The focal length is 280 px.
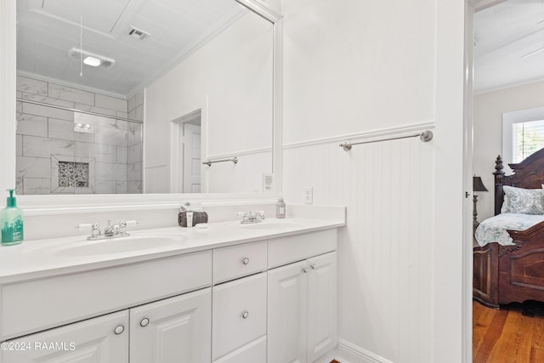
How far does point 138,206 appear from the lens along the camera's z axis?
148 centimetres

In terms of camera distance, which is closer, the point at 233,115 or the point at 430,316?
the point at 430,316

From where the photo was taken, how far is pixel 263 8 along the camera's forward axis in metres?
2.11

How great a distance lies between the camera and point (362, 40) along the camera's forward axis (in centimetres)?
168

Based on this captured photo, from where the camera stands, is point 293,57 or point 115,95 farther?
point 293,57

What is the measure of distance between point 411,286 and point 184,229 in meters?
1.24

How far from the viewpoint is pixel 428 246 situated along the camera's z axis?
1.40 meters

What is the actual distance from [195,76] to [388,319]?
6.18ft

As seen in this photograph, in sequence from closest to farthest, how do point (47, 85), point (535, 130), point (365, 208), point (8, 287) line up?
1. point (8, 287)
2. point (47, 85)
3. point (365, 208)
4. point (535, 130)

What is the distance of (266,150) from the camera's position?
7.07 ft

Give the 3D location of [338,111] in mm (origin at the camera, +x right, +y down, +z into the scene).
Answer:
(431, -450, 1793)

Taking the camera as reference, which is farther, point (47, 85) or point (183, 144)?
point (183, 144)

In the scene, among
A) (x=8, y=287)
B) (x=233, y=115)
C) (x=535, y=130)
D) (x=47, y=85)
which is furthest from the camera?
(x=535, y=130)

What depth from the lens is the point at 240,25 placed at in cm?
206

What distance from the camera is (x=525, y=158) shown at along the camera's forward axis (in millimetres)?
3838

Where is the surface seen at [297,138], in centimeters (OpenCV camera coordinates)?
(19, -32, 206)

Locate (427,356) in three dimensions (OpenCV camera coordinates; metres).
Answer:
(0.78, 0.88, 1.39)

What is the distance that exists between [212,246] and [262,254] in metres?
0.30

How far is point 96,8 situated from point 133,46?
22cm

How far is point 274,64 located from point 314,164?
886 millimetres

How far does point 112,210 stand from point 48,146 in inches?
15.6

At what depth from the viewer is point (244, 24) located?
2084 millimetres

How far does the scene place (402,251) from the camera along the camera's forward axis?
4.90 ft
